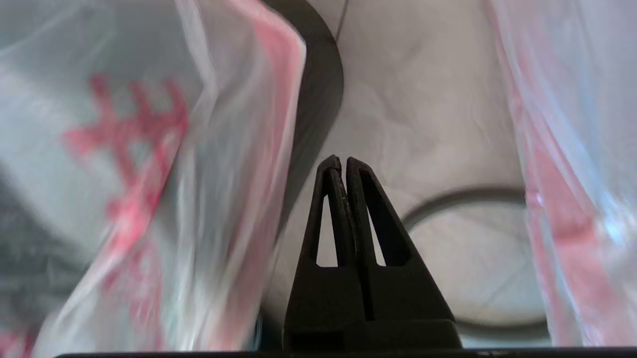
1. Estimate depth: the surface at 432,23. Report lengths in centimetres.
Around 28.2cm.
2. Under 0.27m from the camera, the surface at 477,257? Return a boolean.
False
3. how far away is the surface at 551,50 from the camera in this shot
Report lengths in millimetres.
Around 189mm.
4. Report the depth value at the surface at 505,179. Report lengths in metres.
Around 0.346m.
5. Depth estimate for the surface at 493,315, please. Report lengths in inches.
Around 18.0in.
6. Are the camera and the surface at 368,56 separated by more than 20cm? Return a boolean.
True
